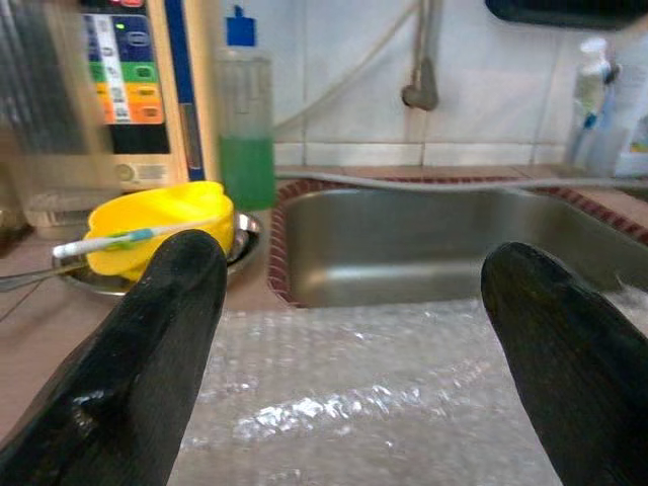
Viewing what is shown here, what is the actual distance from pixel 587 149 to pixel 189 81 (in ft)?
1.773

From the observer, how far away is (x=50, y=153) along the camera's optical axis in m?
0.382

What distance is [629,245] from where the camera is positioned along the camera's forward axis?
1.511ft

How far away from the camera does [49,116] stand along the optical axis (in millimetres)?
370

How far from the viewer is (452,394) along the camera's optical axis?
0.207 metres

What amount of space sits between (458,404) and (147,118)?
15.79 inches

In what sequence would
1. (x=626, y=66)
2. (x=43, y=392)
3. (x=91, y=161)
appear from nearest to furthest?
1. (x=43, y=392)
2. (x=91, y=161)
3. (x=626, y=66)

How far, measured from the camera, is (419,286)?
627 millimetres

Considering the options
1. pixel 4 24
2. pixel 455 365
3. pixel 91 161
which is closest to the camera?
pixel 455 365

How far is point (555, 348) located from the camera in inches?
2.91

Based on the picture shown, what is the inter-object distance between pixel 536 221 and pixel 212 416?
21.99 inches

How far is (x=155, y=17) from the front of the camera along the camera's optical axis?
1.270ft

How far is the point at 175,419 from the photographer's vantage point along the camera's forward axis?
0.073 m

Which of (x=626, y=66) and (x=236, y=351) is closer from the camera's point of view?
(x=236, y=351)

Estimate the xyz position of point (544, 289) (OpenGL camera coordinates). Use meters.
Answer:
(0.044, -0.010, -0.080)

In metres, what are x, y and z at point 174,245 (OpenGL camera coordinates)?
(-0.033, -0.001, -0.088)

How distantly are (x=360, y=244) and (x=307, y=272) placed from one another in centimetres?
9.6

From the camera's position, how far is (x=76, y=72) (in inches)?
14.92

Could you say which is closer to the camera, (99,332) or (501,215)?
(99,332)

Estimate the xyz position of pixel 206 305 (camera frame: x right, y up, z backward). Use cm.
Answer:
(-2.5, -1.4, -8.6)

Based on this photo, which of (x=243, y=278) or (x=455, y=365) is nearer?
(x=455, y=365)

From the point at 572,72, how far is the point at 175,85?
0.602m

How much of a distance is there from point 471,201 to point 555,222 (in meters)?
0.119
